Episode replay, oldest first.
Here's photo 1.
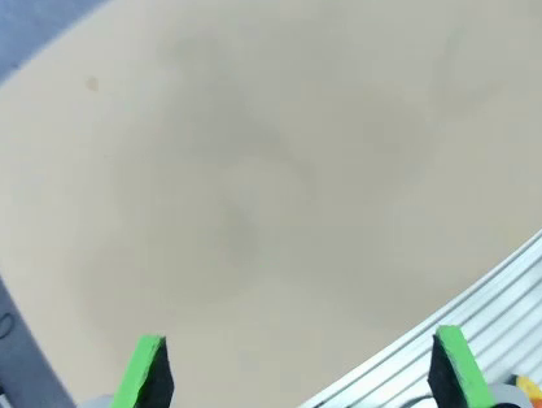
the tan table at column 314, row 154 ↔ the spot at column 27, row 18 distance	156 centimetres
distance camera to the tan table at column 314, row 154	58 centimetres
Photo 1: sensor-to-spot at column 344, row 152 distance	57 centimetres
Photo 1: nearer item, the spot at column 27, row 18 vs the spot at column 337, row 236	the spot at column 337, row 236
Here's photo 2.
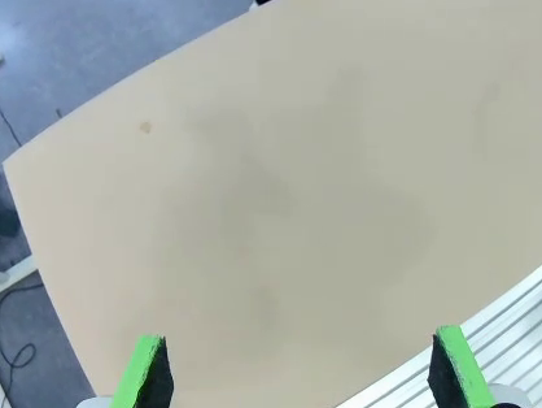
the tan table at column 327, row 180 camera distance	67 centimetres
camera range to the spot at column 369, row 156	68 centimetres
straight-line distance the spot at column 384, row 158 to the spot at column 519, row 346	41 centimetres
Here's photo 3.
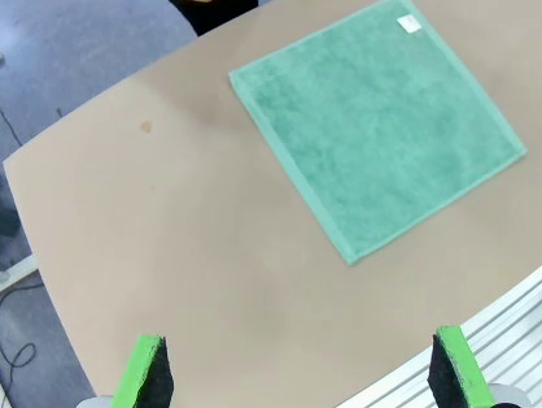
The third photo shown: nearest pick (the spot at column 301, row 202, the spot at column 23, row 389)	the spot at column 301, row 202
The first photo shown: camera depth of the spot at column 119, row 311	57 centimetres
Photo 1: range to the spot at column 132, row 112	59 centimetres
